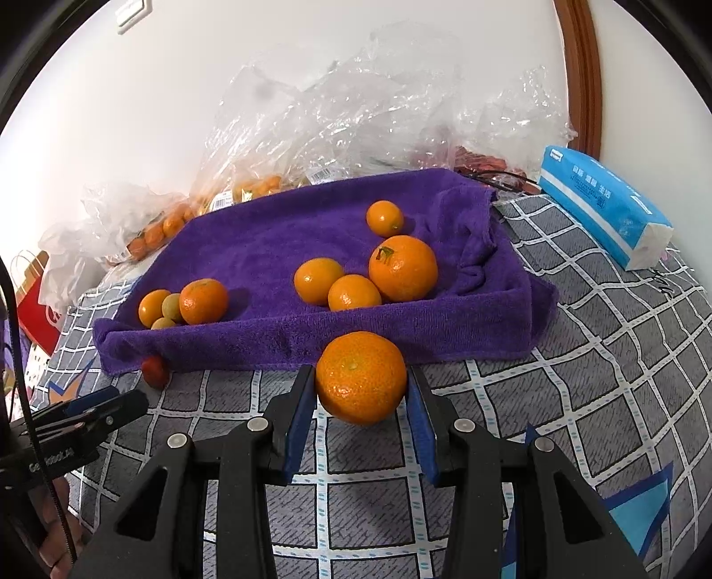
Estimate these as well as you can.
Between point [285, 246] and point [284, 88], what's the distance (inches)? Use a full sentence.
The straight-line distance between point [285, 246] and point [284, 88] is 9.2 inches.

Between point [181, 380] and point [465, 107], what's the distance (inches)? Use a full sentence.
The straight-line distance between point [181, 380] and point [465, 107] is 20.2 inches.

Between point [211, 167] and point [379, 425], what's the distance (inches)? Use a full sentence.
The straight-line distance between point [211, 167] and point [379, 425] is 16.4 inches.

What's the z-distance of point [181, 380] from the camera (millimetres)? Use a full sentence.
The camera is separated from point [181, 380] by 164 millimetres.

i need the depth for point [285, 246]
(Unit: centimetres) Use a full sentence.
Point [285, 246] appears at a camera distance of 26.1 centimetres.

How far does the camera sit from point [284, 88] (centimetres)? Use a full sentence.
The distance between the lens and point [284, 88] is 27.5 centimetres.

